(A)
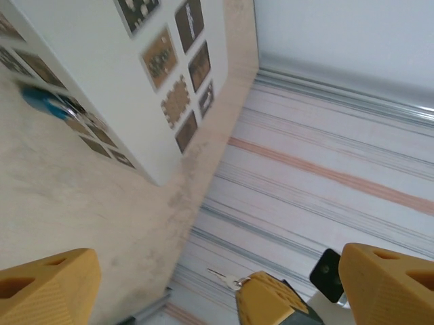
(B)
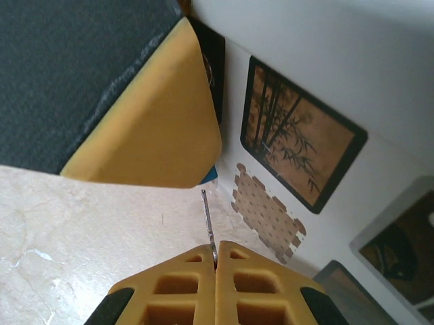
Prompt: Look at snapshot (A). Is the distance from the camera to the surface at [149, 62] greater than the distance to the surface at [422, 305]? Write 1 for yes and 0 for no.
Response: 1

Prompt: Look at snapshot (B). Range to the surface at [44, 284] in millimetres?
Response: 171 mm

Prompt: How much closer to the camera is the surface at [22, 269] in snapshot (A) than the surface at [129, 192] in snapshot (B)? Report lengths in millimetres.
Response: 113 mm

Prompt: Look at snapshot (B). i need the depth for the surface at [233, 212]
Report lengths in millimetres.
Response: 172 mm

